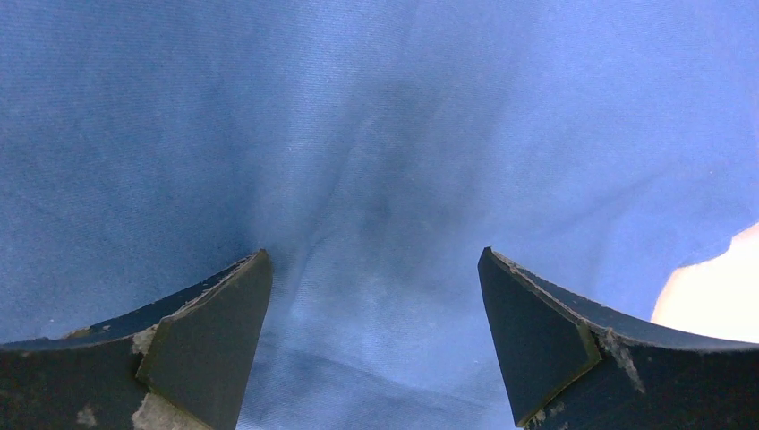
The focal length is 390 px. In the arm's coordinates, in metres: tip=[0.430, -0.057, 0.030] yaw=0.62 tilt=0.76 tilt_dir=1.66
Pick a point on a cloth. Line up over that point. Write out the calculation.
Cloth: at (372, 138)
Going straight down, the gripper lands at: (358, 248)
Gap right in the image: about 0.007 m
Gap up in the image: about 0.044 m
Image right, in the arm's axes = (cos(yaw), sin(yaw)) = (cos(0.62), sin(0.62)) = (0.814, 0.581)
Image up, in the arm's axes = (-sin(yaw), cos(yaw)) = (-0.581, 0.814)
Move = gap right * image right + gap up * image up = 0.007 * (0.814, 0.581) + 0.044 * (-0.581, 0.814) = (-0.020, 0.040) m
New position = tip + move = (0.430, -0.057) + (-0.020, 0.040) = (0.410, -0.017) m
Distance to move = sqrt((-0.020)^2 + 0.040^2) = 0.045 m
Lined up to begin with (within 0.02 m)? 0.045 >= 0.02, so no
